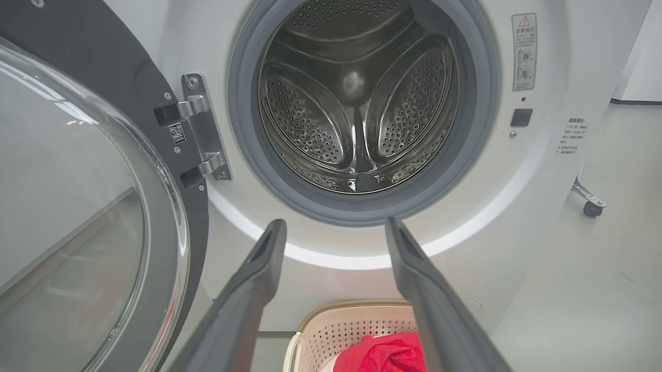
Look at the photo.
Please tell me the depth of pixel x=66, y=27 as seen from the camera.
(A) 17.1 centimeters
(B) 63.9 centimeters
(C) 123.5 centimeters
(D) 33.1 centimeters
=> (A) 17.1 centimeters
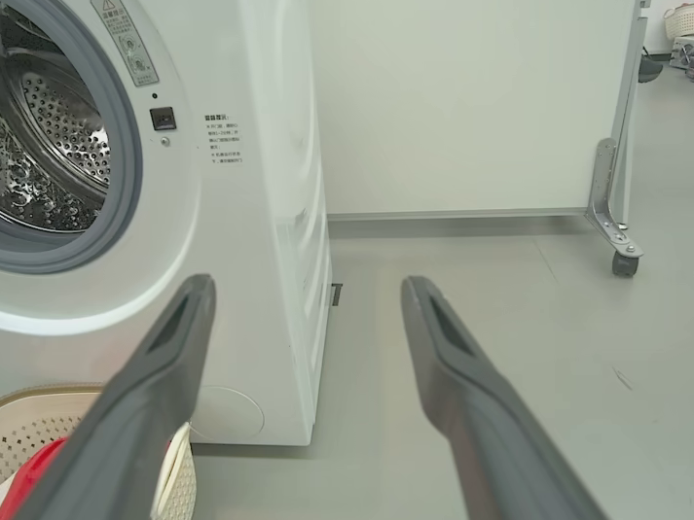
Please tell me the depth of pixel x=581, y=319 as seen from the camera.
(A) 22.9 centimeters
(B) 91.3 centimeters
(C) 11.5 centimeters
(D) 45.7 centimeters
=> (B) 91.3 centimeters
